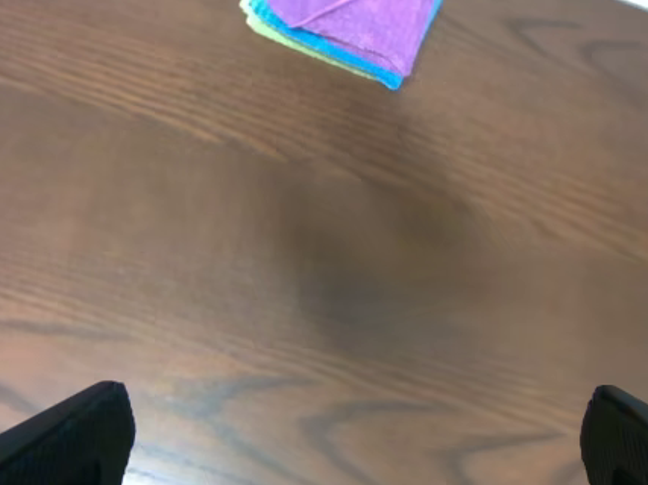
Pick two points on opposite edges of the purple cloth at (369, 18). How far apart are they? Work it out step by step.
Physical span ≈ 13.7 cm
Edges: (281, 18), (428, 18)
Span in the image = 428 − 281 = 147 px
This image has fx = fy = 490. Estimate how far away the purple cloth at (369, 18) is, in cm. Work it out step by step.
Distance = focal length × physical span ÷ span in the image = 490 × 13.7 ÷ 147 = 45.7 cm
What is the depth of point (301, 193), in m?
0.440
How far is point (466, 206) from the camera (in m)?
0.471
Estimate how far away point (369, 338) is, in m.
0.412
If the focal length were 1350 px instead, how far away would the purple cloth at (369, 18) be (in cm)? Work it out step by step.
Distance = focal length × physical span ÷ span in the image = 1350 × 13.7 ÷ 147 = 125.8 cm
